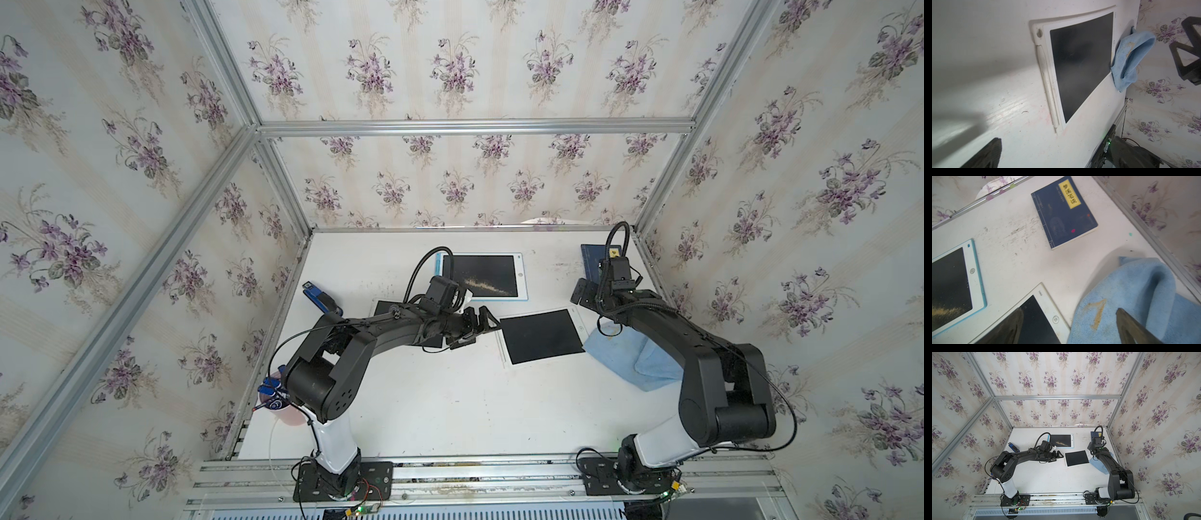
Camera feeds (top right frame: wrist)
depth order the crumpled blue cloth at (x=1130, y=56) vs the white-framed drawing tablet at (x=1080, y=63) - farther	the crumpled blue cloth
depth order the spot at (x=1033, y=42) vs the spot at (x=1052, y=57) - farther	the spot at (x=1052, y=57)
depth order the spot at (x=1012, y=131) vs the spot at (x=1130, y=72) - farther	the spot at (x=1130, y=72)
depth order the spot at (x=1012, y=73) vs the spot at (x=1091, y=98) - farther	the spot at (x=1091, y=98)
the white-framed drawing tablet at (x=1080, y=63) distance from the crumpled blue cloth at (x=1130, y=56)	311 millimetres
